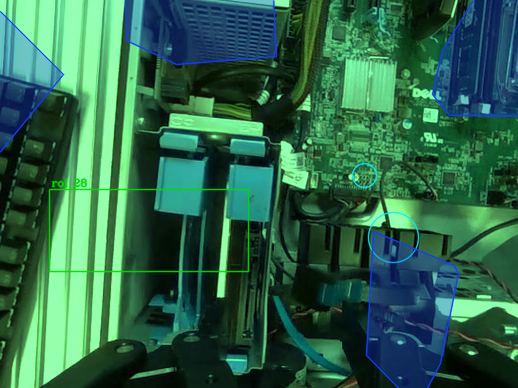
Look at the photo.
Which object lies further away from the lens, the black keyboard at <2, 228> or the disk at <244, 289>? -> the black keyboard
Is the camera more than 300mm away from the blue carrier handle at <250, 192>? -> no
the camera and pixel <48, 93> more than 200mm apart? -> yes
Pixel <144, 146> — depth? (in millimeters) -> approximately 182mm
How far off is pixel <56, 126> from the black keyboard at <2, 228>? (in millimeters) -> approximately 93mm
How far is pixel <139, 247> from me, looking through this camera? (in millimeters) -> approximately 193mm
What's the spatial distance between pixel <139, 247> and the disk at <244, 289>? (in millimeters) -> approximately 59mm
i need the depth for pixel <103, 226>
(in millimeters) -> approximately 334mm
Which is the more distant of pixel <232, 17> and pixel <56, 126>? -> pixel <56, 126>
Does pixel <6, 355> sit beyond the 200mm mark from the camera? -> yes
